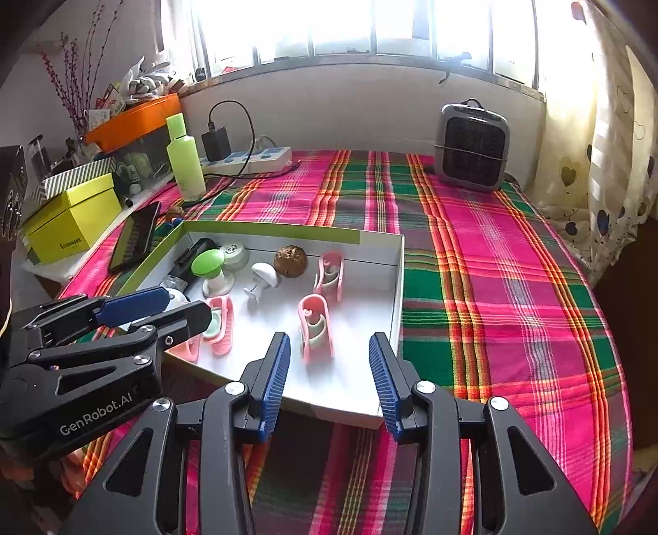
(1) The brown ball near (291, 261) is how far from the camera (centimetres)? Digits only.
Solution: 21.0
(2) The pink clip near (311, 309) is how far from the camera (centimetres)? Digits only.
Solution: 18.2
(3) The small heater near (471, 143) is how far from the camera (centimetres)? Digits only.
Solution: 29.0
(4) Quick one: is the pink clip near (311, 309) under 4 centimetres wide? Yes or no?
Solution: yes
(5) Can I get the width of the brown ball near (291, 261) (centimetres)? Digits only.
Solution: 2.8
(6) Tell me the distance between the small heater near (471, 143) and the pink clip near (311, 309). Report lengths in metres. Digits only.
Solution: 0.331
